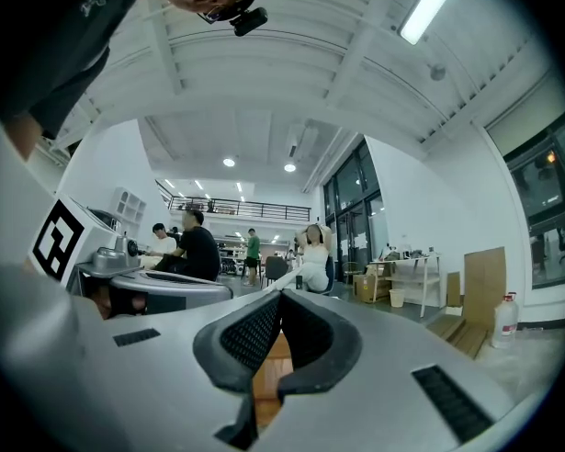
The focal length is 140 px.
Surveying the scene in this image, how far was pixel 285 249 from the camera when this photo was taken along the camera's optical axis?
6603mm

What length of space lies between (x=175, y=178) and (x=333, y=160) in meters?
7.478

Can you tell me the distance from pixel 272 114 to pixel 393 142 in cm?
393.4

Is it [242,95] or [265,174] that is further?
[265,174]

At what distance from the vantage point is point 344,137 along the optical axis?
3829 millimetres

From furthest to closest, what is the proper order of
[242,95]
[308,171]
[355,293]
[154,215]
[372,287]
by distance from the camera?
[308,171] > [154,215] > [355,293] > [372,287] > [242,95]

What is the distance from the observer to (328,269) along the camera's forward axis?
1.527 m

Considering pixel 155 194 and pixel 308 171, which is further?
pixel 308 171

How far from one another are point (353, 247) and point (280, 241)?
3508mm

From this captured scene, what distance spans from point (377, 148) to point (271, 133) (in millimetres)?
3672

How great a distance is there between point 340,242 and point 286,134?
4454 millimetres

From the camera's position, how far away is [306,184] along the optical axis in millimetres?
6737

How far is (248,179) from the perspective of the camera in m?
6.583

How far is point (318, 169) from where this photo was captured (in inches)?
218.98

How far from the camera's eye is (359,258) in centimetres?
366.4

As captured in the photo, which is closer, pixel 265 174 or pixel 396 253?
pixel 396 253

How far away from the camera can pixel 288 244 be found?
6.679 metres

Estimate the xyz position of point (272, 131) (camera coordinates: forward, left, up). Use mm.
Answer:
(4504, 382, 3474)

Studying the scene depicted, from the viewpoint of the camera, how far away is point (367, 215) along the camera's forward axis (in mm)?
3471

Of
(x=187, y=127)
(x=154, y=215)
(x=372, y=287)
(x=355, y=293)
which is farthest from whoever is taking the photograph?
(x=187, y=127)

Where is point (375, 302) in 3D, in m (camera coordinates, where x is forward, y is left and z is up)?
(1.964, -1.583, -1.335)

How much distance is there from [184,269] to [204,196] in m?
6.631

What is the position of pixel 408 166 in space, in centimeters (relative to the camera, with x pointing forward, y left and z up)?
(192.5, -235.4, 108.5)
